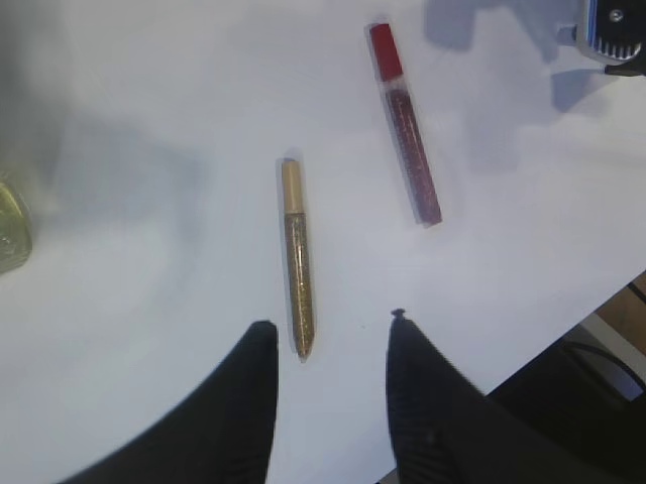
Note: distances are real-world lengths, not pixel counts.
> what is distance between pixel column 281, row 238 and pixel column 332, row 343
8 centimetres
> camera to pixel column 474, row 68 distance pls
32 centimetres
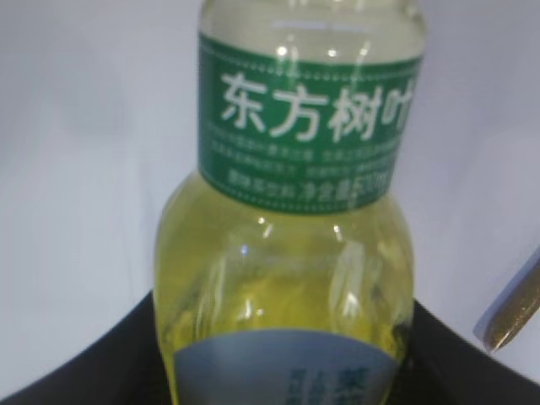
> what is distance between pixel column 91, row 142 and pixel column 380, row 315
18 centimetres
> camera to pixel column 429, row 121 distance pls
22 centimetres
